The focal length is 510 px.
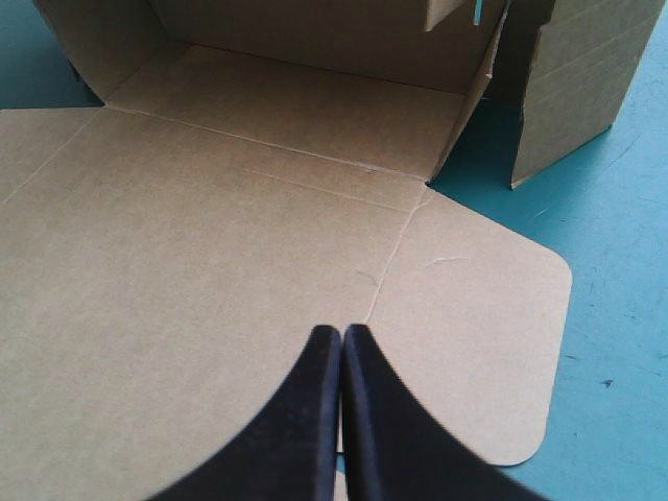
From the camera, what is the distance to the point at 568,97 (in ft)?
0.967

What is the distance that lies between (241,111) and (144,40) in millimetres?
123

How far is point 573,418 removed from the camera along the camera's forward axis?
25.0 centimetres

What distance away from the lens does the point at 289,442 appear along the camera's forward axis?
7.3 centimetres

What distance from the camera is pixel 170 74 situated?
1.458ft

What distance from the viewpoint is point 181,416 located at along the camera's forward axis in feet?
0.868

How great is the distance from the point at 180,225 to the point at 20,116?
0.646 ft

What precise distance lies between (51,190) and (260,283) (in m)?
0.179

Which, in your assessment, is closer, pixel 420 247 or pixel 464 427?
pixel 464 427

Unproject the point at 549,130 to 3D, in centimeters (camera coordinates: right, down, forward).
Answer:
(13.0, -5.7, 31.1)

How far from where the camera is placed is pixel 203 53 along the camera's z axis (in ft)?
1.509

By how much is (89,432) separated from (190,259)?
0.109m

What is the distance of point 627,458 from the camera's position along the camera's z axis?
0.237 meters

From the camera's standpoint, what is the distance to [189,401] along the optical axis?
0.269 metres

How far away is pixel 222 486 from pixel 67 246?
320 mm

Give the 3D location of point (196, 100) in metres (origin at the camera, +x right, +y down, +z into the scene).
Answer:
(-0.110, -0.102, 0.420)

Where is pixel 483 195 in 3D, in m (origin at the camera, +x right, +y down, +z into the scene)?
(0.099, -0.020, 0.338)

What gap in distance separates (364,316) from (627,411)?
136 mm

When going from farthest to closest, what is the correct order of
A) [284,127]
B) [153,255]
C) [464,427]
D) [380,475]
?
[284,127]
[153,255]
[464,427]
[380,475]

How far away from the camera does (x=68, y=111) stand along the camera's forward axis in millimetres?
424

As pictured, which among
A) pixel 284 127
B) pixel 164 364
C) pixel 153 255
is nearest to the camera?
pixel 164 364

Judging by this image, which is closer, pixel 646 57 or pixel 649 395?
pixel 649 395
